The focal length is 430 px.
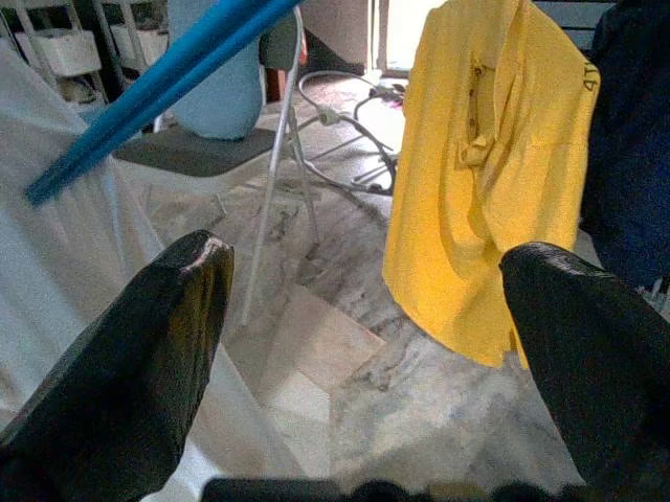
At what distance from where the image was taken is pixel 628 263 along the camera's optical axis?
0.53m

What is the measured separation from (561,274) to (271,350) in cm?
98.7

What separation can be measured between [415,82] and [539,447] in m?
0.73

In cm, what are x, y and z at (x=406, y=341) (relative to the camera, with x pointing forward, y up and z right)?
(102.7, -22.9, 17.4)

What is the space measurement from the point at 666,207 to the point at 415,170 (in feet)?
1.26

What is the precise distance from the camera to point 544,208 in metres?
0.58

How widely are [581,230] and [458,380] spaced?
470mm

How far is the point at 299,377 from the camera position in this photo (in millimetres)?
953

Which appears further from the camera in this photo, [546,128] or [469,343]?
[469,343]

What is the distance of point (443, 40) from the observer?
70.0cm

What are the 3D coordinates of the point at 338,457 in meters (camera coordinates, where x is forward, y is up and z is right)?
(0.808, -0.404, 0.007)

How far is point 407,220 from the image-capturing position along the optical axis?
824 millimetres

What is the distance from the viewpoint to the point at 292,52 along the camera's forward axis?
3.165 ft

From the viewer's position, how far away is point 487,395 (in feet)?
2.96

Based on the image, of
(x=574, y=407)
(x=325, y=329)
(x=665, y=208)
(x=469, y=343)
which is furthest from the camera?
(x=325, y=329)

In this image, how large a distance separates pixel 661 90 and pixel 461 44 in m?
0.27

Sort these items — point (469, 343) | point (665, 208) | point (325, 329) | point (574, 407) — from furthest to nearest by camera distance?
1. point (325, 329)
2. point (469, 343)
3. point (665, 208)
4. point (574, 407)

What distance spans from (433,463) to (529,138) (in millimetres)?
603

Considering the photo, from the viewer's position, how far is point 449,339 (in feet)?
2.80

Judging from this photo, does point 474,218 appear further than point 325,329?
No

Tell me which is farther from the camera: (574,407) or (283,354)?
(283,354)

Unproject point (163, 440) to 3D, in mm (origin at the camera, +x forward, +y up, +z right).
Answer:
(68, -31, -27)

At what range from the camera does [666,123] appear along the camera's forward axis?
470 mm
